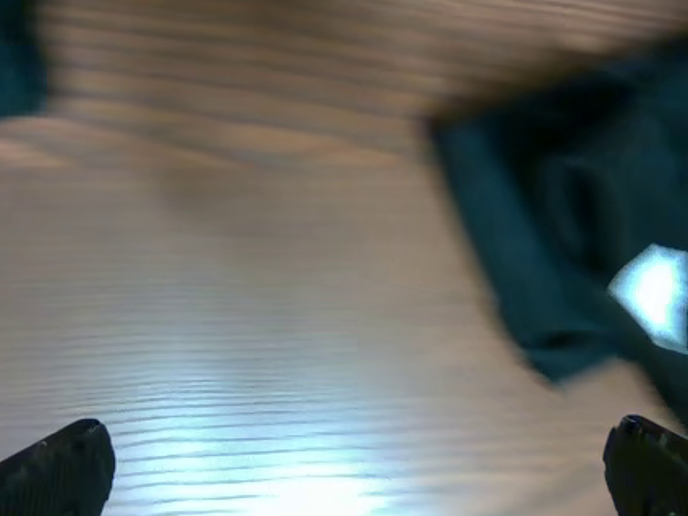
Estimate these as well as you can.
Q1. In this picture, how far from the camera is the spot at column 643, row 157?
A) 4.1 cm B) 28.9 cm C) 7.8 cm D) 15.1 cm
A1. B) 28.9 cm

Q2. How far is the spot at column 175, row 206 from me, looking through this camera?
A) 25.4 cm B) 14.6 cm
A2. A) 25.4 cm

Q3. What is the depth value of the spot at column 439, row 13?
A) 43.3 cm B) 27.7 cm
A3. B) 27.7 cm

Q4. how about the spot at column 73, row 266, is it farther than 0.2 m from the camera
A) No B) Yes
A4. B) Yes

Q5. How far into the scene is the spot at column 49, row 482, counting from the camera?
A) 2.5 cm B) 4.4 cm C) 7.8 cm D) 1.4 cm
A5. C) 7.8 cm

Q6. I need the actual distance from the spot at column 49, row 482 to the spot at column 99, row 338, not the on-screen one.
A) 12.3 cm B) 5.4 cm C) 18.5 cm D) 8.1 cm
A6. C) 18.5 cm

